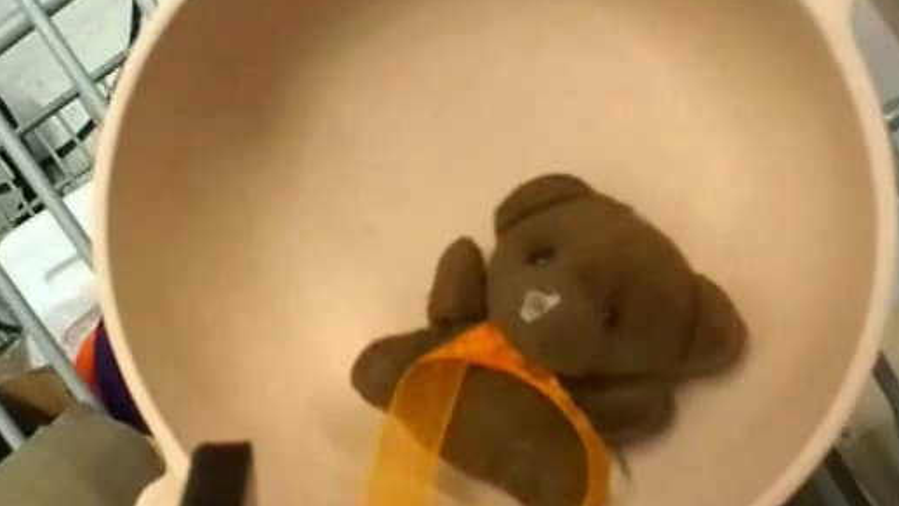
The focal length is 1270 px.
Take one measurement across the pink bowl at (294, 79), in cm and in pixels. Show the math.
Actual span ≈ 11.4 cm
Edges: (99, 266), (888, 134)
Span in the image = √((888 - 99)² + (266 - 134)²) = 800 px
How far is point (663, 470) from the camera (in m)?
0.203
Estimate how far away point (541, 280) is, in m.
0.205
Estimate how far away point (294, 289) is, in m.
0.226
